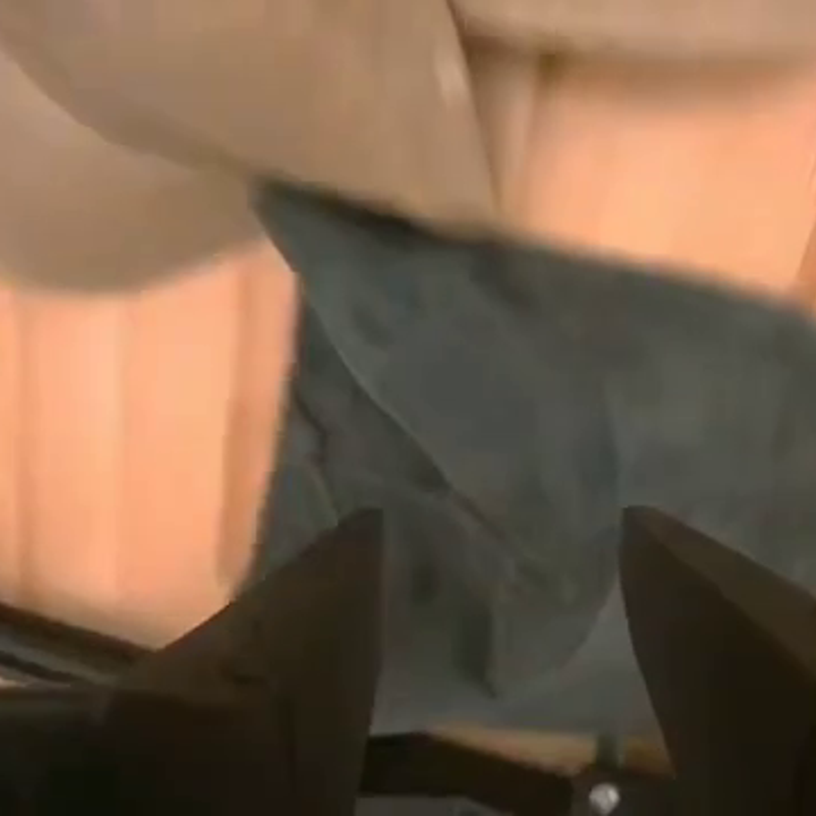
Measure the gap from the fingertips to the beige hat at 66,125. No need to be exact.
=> Approx. 234 millimeters
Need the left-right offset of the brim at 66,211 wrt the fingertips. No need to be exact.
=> Left 146 millimeters
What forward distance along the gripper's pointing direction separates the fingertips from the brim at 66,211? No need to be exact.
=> Approx. 175 millimeters
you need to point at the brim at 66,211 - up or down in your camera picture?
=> Up
